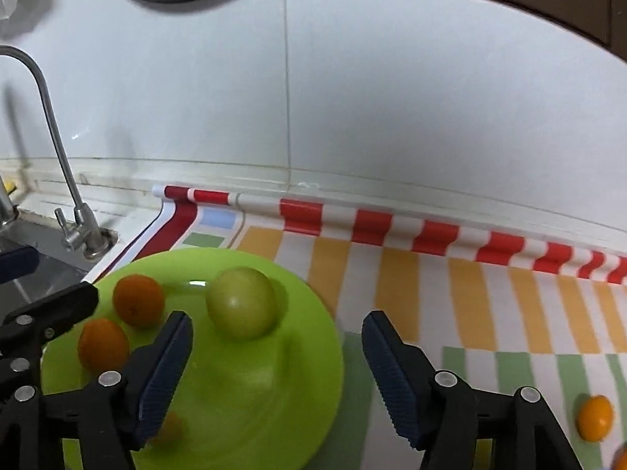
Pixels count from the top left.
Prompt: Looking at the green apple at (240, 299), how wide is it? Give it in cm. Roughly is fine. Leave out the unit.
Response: 5

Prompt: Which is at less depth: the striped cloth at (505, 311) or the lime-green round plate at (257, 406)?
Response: lime-green round plate

